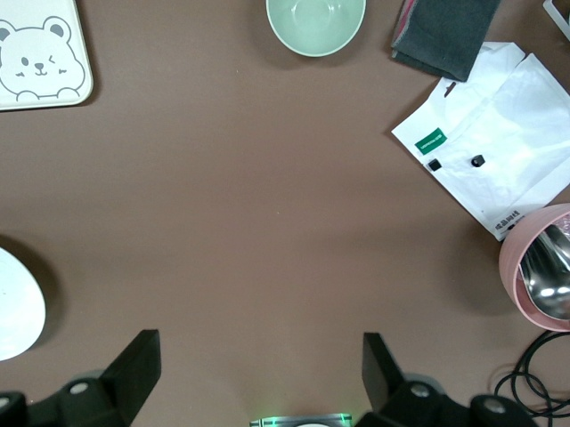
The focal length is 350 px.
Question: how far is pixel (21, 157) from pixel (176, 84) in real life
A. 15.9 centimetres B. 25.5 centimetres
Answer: B.

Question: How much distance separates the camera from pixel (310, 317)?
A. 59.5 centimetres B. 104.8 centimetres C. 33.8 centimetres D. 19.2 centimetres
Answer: A.

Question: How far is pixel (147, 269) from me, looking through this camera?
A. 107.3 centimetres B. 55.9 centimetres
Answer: B.

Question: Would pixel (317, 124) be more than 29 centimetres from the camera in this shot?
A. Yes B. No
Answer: A.

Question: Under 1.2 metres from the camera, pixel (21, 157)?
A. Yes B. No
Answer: A.

